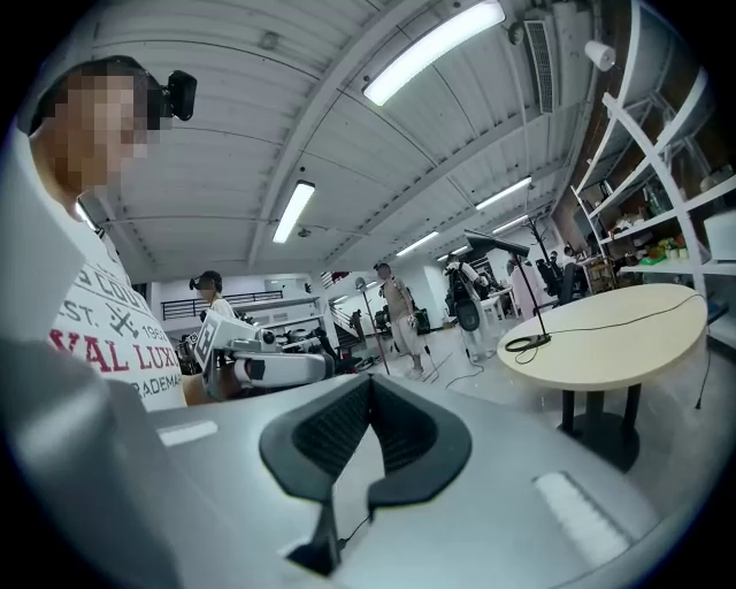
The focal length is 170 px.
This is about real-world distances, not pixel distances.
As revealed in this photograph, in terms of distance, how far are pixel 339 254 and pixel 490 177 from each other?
3706mm

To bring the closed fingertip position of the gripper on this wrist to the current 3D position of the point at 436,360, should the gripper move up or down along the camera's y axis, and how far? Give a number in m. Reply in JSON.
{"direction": "down", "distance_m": 1.286}

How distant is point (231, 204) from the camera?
5.783 feet

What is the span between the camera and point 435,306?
525.3cm

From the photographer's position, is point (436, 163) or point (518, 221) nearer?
point (436, 163)

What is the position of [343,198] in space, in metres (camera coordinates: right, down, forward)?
(-0.470, -1.454, 2.513)

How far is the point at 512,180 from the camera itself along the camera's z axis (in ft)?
9.02

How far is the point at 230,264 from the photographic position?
2998 mm

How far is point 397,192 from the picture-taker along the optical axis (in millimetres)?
2698

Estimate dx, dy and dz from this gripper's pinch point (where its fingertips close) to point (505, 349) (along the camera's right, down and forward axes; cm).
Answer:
(62.2, 21.9, 55.8)

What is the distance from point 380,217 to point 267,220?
1.96 metres

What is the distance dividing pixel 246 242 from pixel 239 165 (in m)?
1.67

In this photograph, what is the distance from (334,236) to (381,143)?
2188 millimetres

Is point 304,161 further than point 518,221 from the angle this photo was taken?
No

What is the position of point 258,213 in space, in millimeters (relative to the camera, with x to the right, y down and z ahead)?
(-1692, -1139, 2146)

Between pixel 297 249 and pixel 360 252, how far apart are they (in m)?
1.72

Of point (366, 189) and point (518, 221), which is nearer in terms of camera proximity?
point (366, 189)

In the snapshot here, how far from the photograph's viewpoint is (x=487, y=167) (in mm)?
2329

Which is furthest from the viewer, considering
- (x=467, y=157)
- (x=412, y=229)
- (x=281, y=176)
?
(x=412, y=229)

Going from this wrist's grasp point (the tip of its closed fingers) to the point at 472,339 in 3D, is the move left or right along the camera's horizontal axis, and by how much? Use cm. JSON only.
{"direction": "right", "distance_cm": 153.6}

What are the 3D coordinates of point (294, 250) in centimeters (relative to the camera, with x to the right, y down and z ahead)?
(-174.1, -90.2, 360.4)

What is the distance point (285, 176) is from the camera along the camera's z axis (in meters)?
1.75

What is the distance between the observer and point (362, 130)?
57.11 inches

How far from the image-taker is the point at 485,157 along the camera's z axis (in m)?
2.08

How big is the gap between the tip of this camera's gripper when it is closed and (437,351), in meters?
3.95

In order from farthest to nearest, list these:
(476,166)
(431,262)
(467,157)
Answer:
1. (431,262)
2. (476,166)
3. (467,157)

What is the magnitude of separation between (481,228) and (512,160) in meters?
3.33
